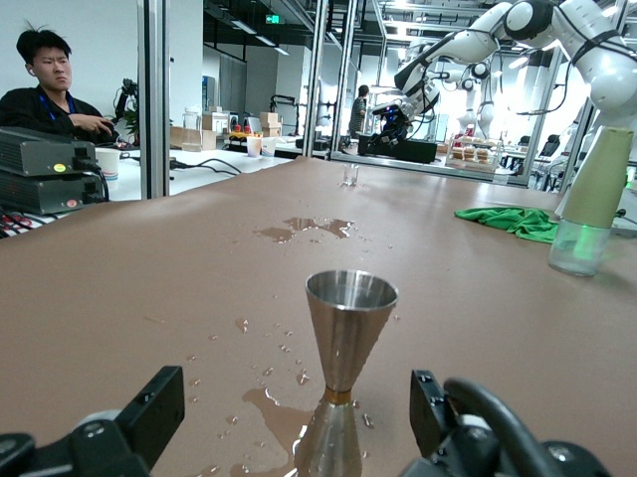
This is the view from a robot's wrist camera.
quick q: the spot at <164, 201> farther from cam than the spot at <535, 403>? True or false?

true

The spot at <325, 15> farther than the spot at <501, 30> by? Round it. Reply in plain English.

In this image, the spot at <325, 15> is behind the spot at <501, 30> by roughly 21 inches.

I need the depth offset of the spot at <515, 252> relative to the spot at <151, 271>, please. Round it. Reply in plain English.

Seen from the camera, the spot at <515, 252> lies further off than the spot at <151, 271> by about 10 inches.

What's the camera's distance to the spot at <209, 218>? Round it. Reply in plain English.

The distance between the lens and the spot at <209, 218> is 28 inches.

